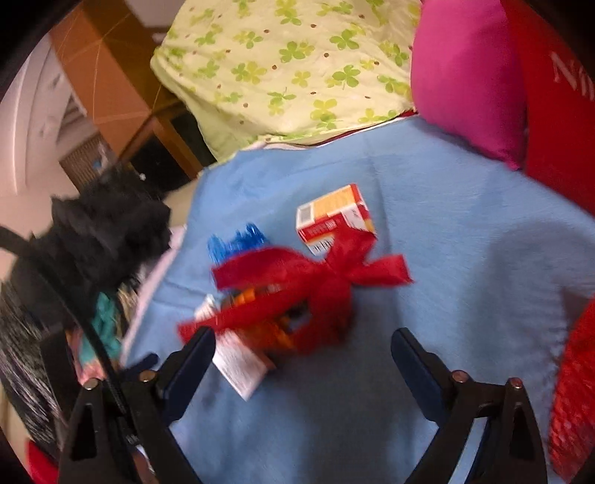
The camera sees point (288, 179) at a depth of 496 millimetres.
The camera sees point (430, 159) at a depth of 298 millimetres.
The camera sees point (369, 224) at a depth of 242 millimetres.
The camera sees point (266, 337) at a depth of 189 millimetres.
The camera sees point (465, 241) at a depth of 186 millimetres.
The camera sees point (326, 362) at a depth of 186 millimetres.
